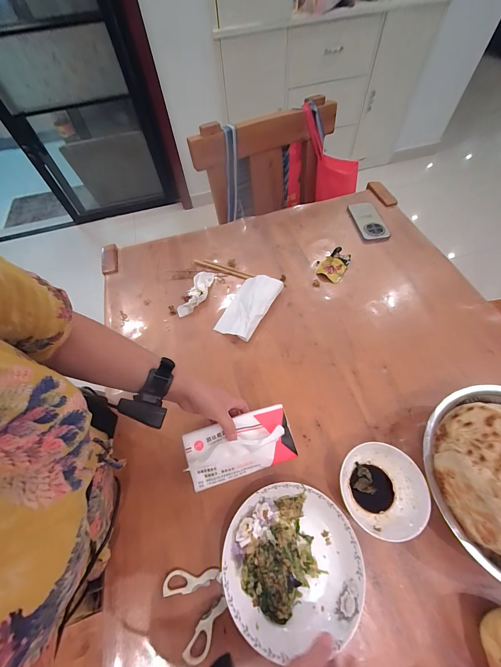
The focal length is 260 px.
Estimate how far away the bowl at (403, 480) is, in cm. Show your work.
Opposite edges: (384, 443), (384, 541)
Real size ≈ 15.8 cm
Size in the image = 541 − 443 = 98 px
Distance from the camera = focal length × real size ÷ size in the image = 260 × 15.8 ÷ 98 = 41.9 cm
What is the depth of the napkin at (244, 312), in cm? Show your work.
Opposite edges: (268, 276), (229, 334)
Real size ≈ 16.9 cm
Size in the image = √((268 − 229)² + (334 − 276)²) = 70 px
Distance from the camera = focal length × real size ÷ size in the image = 260 × 16.9 ÷ 70 = 62.8 cm
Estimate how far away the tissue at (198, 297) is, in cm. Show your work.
Opposite edges: (205, 271), (181, 317)
Real size ≈ 13.1 cm
Size in the image = √((205 − 181)² + (317 − 271)²) = 52 px
Distance from the camera = focal length × real size ÷ size in the image = 260 × 13.1 ÷ 52 = 65.5 cm
